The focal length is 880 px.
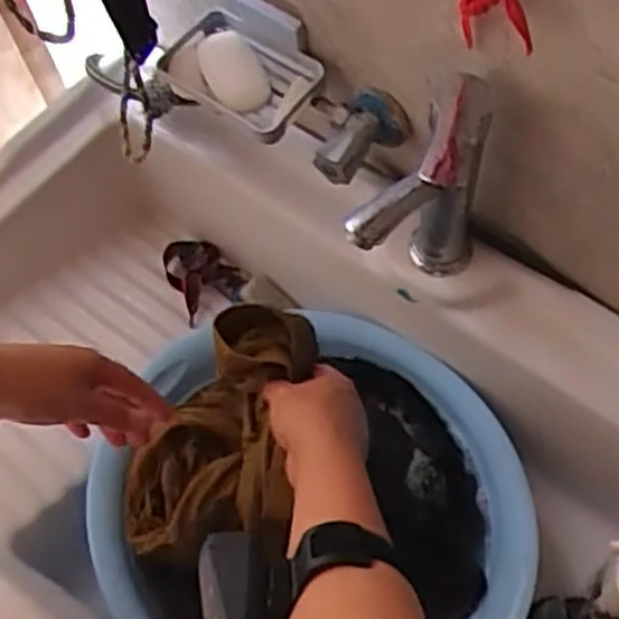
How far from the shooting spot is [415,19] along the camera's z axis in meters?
0.63

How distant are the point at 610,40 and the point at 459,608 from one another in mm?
476

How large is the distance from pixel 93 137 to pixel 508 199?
43.8 centimetres

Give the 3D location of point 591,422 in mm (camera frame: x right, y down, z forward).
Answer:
(242, 97, 737)

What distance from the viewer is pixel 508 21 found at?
53.7cm

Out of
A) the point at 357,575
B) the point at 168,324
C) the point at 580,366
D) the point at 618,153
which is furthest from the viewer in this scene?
the point at 168,324

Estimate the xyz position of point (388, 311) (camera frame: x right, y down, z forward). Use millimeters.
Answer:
(74, 2, 807)

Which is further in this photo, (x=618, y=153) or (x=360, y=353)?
(x=360, y=353)

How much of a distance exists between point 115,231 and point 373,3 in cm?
42.0

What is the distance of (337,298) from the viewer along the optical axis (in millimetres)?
834

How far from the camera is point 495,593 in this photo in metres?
0.74

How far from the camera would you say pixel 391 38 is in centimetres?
66.5

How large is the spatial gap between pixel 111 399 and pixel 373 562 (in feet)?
0.85

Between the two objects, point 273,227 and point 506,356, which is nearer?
point 506,356

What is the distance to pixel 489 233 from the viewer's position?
0.76m

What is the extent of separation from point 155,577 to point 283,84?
1.445ft

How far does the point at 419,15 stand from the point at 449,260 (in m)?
0.21

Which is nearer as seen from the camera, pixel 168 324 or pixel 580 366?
pixel 580 366

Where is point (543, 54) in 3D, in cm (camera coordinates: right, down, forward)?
(15.4, -16.9, 56.4)

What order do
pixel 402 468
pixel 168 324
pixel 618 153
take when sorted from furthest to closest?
pixel 168 324, pixel 402 468, pixel 618 153

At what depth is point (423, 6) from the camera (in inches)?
23.99

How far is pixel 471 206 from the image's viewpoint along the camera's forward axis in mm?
745

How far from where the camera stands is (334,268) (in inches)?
31.79
